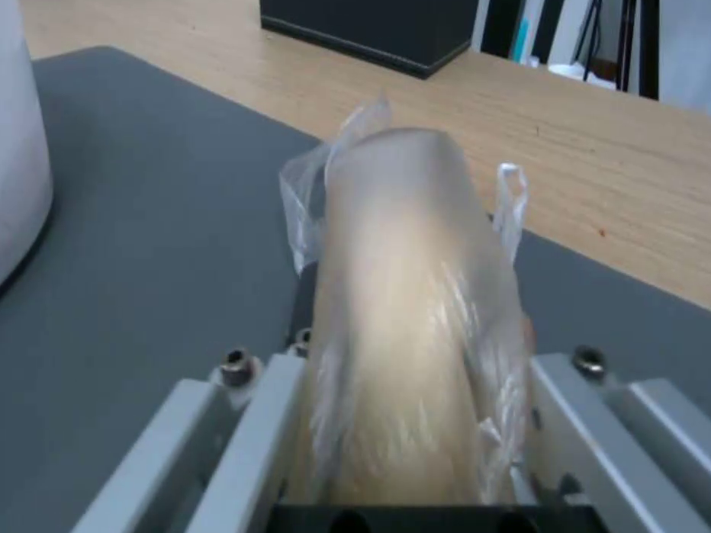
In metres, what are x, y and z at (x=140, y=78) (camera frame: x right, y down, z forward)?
(-0.145, -0.095, 0.250)

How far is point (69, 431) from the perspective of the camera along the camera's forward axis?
98 mm

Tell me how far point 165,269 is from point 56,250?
0.044 m

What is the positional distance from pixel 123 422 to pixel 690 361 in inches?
6.95

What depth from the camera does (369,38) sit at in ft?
1.126

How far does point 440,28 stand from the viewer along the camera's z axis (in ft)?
1.044

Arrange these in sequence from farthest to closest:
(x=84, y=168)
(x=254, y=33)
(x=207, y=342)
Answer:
(x=254, y=33) → (x=84, y=168) → (x=207, y=342)

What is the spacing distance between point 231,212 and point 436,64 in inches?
9.33

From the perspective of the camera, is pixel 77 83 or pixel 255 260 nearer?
pixel 255 260

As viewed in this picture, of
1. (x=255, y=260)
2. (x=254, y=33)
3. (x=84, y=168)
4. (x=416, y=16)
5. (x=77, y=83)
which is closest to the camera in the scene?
(x=255, y=260)

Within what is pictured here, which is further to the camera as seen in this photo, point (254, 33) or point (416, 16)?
point (254, 33)

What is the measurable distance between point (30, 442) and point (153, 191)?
9.4 centimetres

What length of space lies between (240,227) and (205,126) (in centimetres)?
8.2

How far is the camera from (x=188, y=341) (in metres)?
0.118

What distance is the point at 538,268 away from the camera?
0.149 meters

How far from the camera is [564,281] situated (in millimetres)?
145

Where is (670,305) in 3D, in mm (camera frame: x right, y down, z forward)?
(119, 11, 140)

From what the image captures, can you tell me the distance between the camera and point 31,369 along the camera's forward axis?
0.109 m

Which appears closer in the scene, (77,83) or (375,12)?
(77,83)

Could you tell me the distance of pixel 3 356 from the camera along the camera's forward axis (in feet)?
0.363

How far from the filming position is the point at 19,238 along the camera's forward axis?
136mm

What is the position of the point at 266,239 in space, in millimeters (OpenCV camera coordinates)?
(-36, -8, 151)

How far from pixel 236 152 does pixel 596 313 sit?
0.561ft
